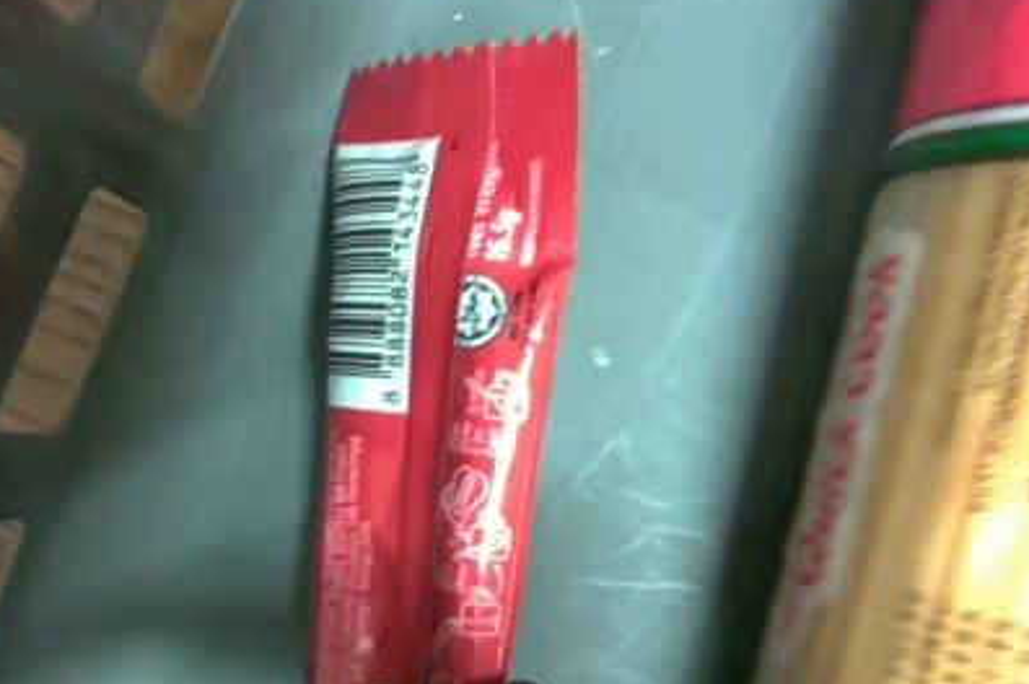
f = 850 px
**Question:** From end to end, how long is the barcode at (384,172), in millimetres?
**Answer:** That's around 30 mm.

**Question:** Estimate depth: the barcode at (384,172). [millimetres]
**Answer:** 95 mm.

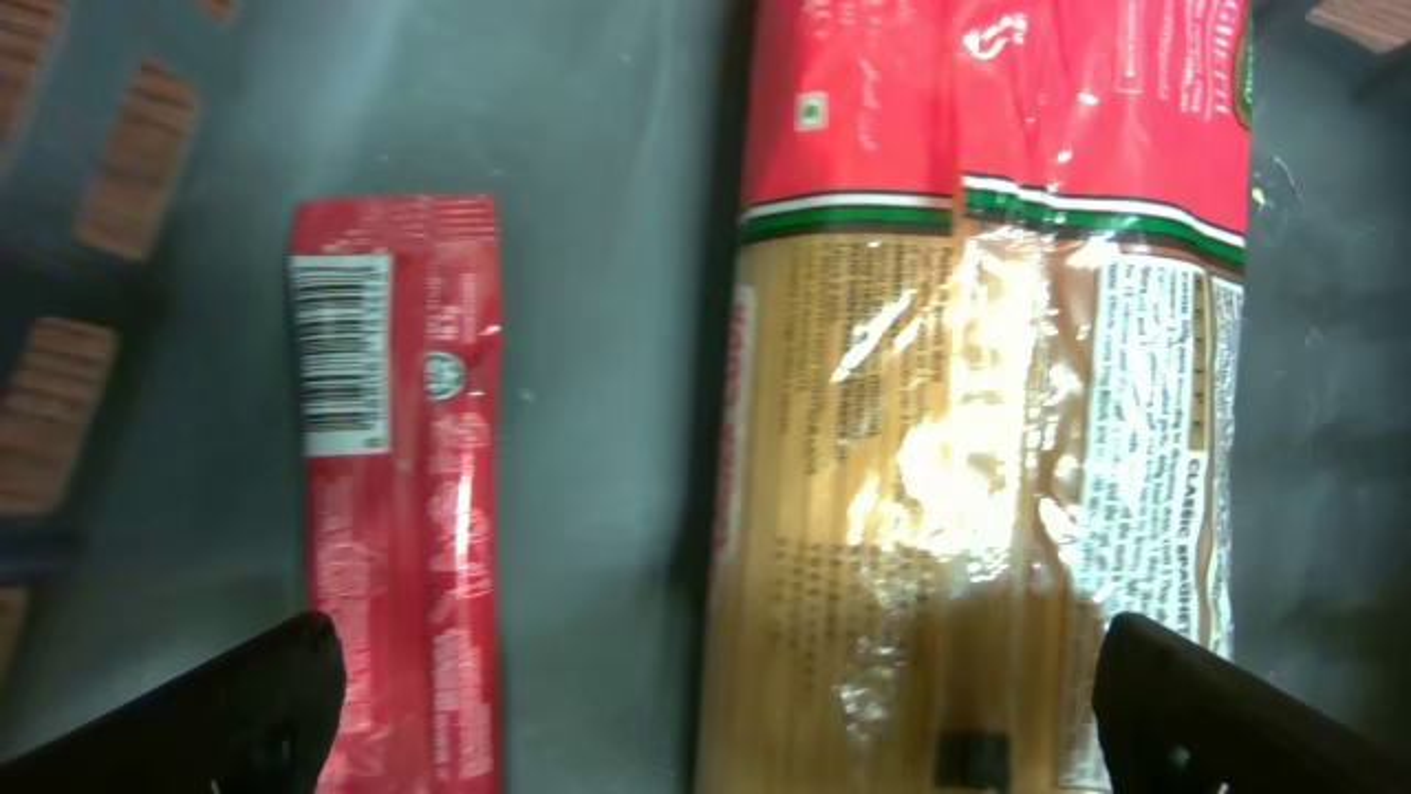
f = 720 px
**Question:** Estimate depth: the red packet. [millimetres]
**Answer:** 113 mm.

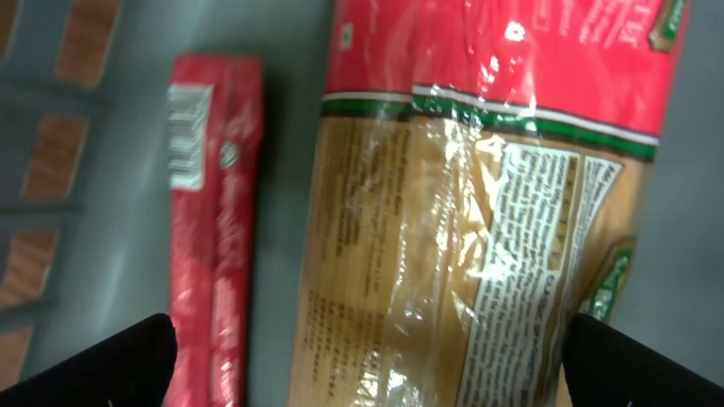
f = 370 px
**Question:** Estimate depth: the barcode. [millimetres]
**Answer:** 109 mm.

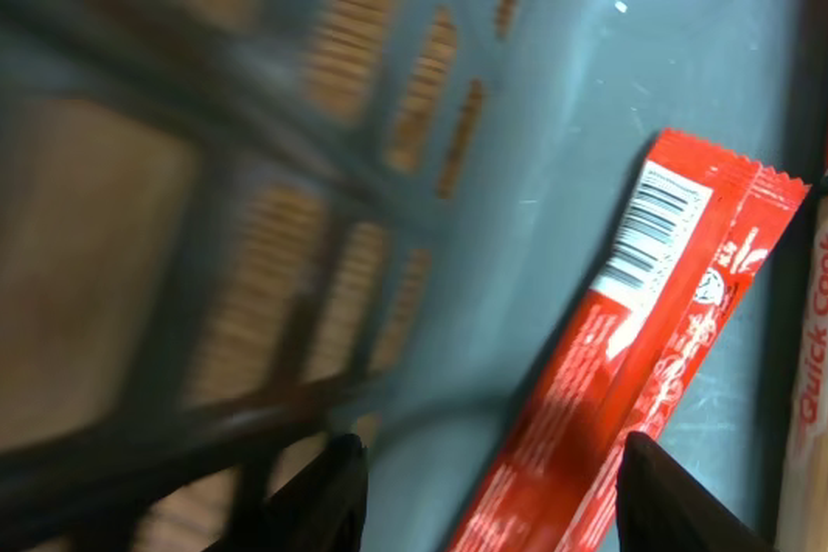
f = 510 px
**Question:** Estimate depth: the red packet. [millimetres]
**Answer:** 109 mm.

